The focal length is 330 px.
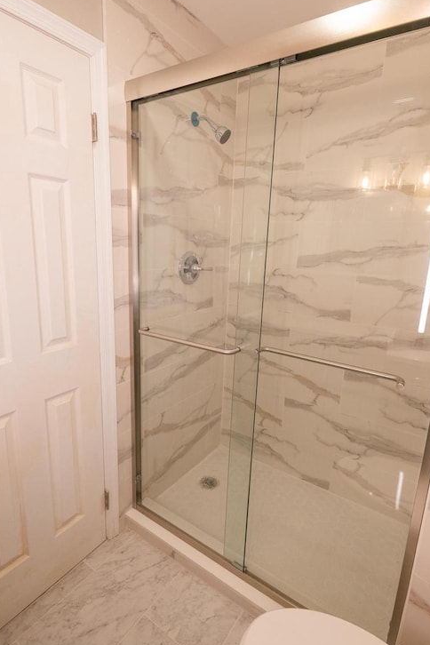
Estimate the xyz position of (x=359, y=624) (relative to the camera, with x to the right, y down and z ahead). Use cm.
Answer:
(52, 109, 124)

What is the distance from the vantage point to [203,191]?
1645 millimetres

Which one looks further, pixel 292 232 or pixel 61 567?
pixel 292 232

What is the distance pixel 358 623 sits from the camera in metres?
1.24

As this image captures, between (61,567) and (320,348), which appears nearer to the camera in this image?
(61,567)

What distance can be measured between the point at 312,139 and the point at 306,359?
3.69 ft

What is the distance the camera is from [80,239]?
1190 millimetres

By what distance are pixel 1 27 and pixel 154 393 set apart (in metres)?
1.45

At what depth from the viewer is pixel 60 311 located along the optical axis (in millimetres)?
1180

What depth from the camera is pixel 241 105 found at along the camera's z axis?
1.32 meters

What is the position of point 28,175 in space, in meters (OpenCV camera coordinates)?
(-0.59, -0.47, 1.01)

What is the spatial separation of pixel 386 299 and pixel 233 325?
2.49 feet

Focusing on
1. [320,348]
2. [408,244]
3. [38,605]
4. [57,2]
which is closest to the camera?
[57,2]

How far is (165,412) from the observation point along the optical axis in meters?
1.75

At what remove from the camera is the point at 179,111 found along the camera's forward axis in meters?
1.38

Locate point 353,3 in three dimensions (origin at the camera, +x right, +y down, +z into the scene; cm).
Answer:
(62, -143, 144)

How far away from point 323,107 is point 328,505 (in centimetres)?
206

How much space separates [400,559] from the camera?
1.48m

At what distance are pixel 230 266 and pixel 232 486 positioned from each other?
3.58ft

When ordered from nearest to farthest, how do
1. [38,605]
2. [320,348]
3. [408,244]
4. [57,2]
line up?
[57,2] → [38,605] → [408,244] → [320,348]

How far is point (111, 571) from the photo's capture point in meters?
1.42

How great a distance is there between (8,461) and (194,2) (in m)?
1.99

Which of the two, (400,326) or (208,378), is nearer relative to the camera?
(400,326)
